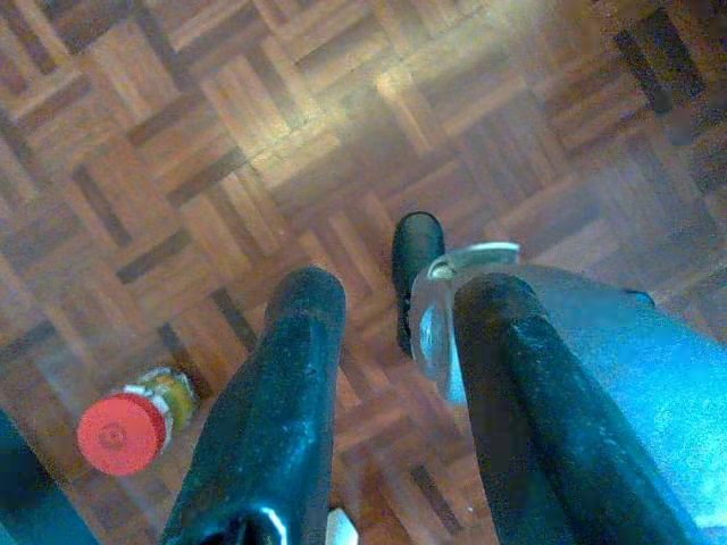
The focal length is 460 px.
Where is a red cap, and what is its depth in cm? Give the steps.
Location: (122, 430)
Edge pixels: (91, 463), (152, 402)
Size in pixels = sqrt((152 - 91)^2 + (463 - 402)^2) = 86 px
True size: about 10.1 cm
Depth = focal length * true size / size in pixels = 460 * 10.1 / 86 = 54.0 cm
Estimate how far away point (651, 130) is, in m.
0.613
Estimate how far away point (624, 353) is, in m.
0.124
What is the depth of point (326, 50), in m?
0.611
